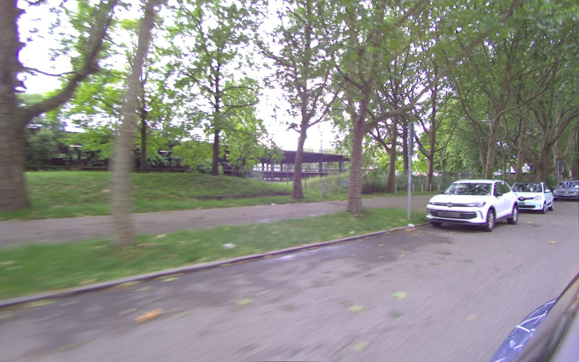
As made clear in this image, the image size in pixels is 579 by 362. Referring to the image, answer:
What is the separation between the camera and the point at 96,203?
1265 cm

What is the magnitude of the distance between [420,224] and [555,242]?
3.61 metres

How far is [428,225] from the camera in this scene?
410 inches

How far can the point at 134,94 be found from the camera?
18.2ft

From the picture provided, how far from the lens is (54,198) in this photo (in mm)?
12102

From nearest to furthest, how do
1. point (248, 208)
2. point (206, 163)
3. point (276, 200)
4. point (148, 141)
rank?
1. point (248, 208)
2. point (276, 200)
3. point (148, 141)
4. point (206, 163)

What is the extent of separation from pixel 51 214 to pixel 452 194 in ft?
43.5

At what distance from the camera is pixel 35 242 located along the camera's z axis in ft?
19.2

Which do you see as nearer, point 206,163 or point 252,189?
point 252,189

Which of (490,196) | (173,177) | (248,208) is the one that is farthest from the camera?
(173,177)

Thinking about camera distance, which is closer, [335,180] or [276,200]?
[276,200]

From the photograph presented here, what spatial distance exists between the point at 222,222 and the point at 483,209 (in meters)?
7.86

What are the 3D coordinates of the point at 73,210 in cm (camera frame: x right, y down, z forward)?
(-739, 109, 1041)

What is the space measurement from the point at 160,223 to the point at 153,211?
8.00 ft

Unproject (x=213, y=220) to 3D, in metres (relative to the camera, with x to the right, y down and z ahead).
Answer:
(-2.43, 1.39, 10.08)

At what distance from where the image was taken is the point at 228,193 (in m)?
17.2

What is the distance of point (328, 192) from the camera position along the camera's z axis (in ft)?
74.2

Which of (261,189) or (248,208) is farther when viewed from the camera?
(261,189)

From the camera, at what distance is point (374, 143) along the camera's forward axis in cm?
4328

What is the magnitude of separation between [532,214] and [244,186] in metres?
14.9

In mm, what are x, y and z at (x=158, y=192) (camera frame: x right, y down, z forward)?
(-6396, 733, 15063)

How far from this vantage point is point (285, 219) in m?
10.0

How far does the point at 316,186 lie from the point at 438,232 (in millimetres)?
17371
